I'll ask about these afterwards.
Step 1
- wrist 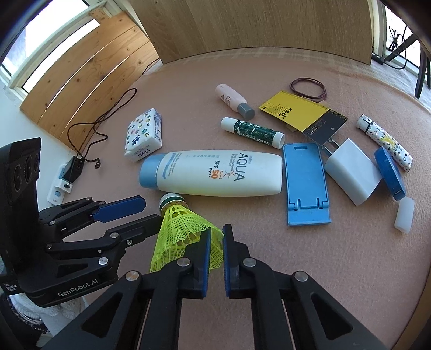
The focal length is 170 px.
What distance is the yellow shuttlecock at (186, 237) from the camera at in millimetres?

113

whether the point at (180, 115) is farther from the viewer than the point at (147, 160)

Yes

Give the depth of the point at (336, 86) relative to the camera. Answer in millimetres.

151

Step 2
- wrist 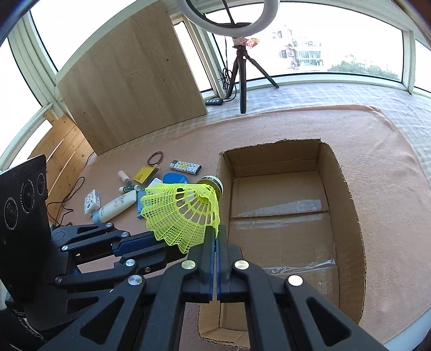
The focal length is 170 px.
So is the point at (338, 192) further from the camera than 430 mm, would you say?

No

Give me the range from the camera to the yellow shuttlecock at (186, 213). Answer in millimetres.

124

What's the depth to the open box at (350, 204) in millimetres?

150

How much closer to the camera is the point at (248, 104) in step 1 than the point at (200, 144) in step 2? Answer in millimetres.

223

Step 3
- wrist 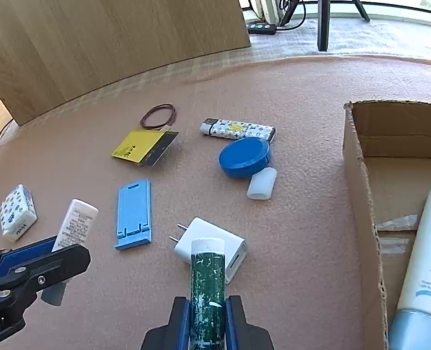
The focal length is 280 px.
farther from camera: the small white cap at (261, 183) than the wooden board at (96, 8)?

No

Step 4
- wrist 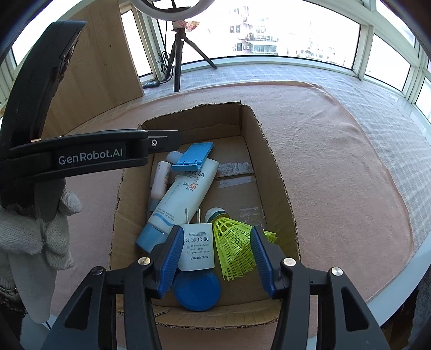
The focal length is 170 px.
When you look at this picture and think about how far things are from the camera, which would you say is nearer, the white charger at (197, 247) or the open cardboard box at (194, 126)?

white charger

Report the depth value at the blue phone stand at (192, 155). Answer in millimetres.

224

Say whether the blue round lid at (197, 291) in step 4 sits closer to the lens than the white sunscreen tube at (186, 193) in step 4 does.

Yes

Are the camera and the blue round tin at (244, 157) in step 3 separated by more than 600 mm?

No

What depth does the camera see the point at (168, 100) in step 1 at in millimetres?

264

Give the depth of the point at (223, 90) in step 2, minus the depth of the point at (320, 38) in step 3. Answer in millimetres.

148

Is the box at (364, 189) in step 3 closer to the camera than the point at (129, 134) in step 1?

Yes

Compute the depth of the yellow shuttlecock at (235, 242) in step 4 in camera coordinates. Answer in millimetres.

133

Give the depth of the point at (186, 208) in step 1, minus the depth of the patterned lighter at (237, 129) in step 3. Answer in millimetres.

-149

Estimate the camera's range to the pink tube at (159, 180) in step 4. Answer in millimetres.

212

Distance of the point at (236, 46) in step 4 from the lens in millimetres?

437

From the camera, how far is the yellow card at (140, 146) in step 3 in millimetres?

320

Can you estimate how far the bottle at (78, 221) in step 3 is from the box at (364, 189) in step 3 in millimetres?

178

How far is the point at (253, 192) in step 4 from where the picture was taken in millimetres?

213

